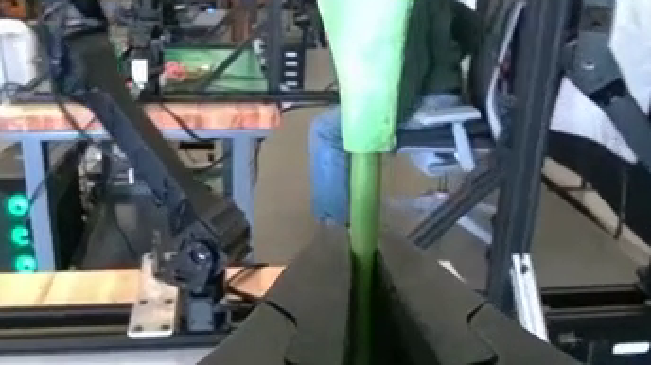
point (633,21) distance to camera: 2.5m
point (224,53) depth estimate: 2.3m
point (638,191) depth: 2.7m
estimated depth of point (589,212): 3.2m
